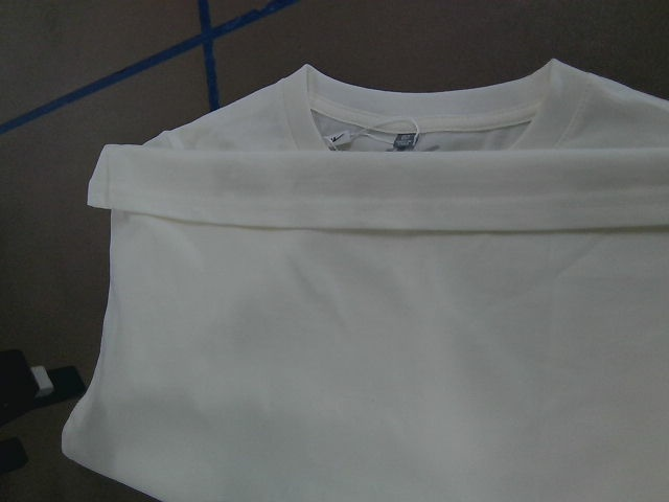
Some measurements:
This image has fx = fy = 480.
From the viewpoint of this shot, is the spot at pixel (191, 266) under 100 millimeters away?
a: No
b: Yes
a
Can you tell how far the spot at pixel (291, 380) is from the camera?
a: 331 millimeters
b: 668 millimeters
a
Which of the spot at pixel (233, 250) and the spot at pixel (353, 452) is at the greater distance from the camera?
a: the spot at pixel (233, 250)
b: the spot at pixel (353, 452)
a
From where this photo was taken, how far away is the spot at pixel (287, 389)?
a: 698 millimeters
b: 331 millimeters
b
How far off is the spot at pixel (391, 465) from whoever took this picture?
a: 299 millimeters
b: 495 millimeters
a
